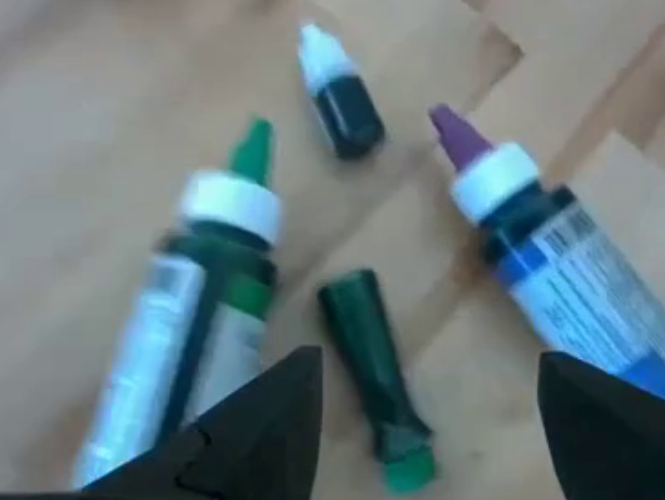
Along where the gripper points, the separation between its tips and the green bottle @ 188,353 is 33 mm.
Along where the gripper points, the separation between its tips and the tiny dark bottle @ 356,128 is 97 mm.
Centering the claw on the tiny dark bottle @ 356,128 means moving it 18 mm to the left and 33 mm up.
